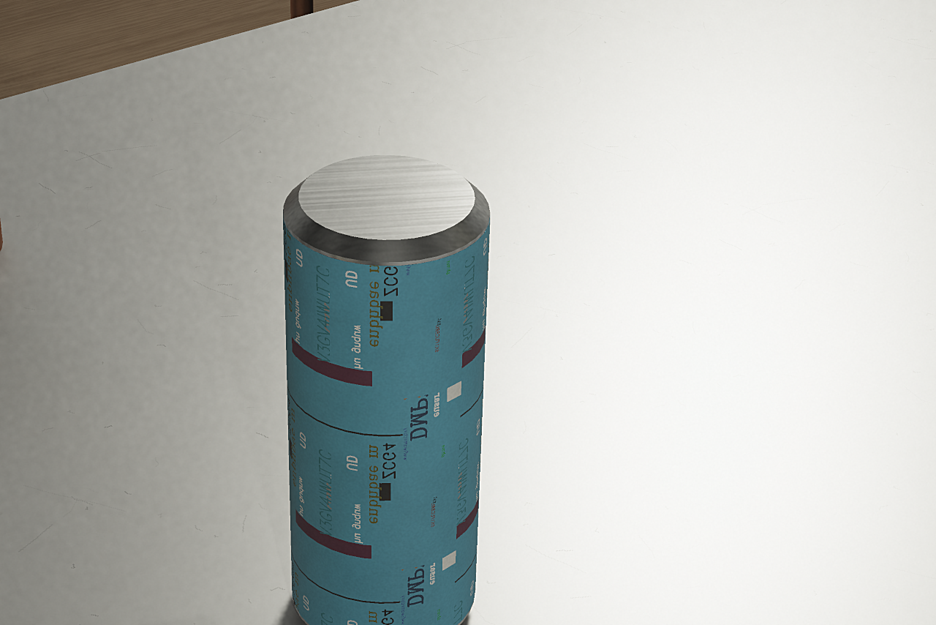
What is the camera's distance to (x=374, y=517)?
0.522 m

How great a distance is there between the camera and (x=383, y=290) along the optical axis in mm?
484

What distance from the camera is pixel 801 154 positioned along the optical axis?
819mm

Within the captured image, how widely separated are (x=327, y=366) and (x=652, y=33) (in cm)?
46.0

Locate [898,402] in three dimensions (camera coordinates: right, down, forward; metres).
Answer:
(0.146, 0.030, 0.666)

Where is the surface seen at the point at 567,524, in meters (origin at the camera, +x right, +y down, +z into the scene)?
(0.031, 0.065, 0.604)

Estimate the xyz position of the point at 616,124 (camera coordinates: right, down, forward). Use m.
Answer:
(0.063, -0.080, 0.838)

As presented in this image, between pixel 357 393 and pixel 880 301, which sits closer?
pixel 357 393

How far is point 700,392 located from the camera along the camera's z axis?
0.667 metres

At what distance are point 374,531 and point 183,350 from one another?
0.178 m

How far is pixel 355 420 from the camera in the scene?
19.92 inches

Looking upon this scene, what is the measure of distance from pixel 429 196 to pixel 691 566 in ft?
0.517

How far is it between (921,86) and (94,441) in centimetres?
43.1

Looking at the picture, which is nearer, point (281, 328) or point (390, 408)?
point (390, 408)

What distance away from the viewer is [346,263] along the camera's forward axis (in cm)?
48.2

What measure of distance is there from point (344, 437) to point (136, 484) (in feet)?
0.424

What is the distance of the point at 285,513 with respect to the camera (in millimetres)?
605

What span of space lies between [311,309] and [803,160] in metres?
0.371

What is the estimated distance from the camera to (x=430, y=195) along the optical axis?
501 mm

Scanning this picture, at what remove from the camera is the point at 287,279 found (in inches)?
19.79
